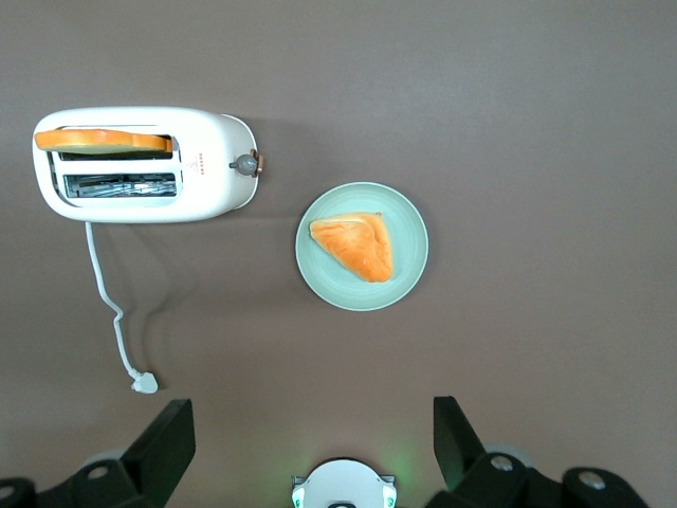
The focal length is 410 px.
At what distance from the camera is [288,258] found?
0.644m

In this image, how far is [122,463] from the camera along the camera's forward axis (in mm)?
103

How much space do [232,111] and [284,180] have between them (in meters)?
0.123

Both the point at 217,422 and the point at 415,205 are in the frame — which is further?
the point at 217,422

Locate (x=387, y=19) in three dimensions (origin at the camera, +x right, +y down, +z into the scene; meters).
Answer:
(0.062, -0.325, 0.559)

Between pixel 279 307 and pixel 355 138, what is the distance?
0.958 ft

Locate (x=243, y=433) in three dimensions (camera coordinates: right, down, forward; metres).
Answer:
(-0.177, 0.319, 0.723)

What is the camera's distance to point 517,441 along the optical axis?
72.1 cm

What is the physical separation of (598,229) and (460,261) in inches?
8.54

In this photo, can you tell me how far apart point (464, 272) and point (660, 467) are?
527 mm

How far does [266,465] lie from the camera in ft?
2.424

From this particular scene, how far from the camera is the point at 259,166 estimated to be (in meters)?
0.571

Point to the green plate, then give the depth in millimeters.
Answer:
[408,274], 634 millimeters

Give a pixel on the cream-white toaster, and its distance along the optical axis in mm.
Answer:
[148,164], 457 mm

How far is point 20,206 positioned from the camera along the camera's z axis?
0.629 m

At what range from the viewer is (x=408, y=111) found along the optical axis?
58.8cm

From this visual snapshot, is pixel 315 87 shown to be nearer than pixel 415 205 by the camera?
Yes

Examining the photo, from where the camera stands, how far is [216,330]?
67.5 centimetres
